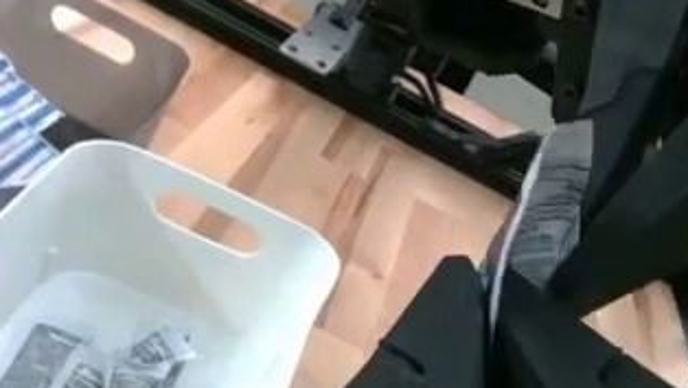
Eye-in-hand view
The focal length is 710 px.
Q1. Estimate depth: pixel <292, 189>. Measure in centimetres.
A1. 53.7 centimetres

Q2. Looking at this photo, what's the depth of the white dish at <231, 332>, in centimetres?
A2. 39.4 centimetres

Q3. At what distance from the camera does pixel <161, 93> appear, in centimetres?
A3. 45.0 centimetres

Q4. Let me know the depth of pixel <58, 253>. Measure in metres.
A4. 0.372 metres

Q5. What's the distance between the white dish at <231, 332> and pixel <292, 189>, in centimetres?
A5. 16.4 centimetres

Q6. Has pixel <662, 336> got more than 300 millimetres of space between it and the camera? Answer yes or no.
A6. yes

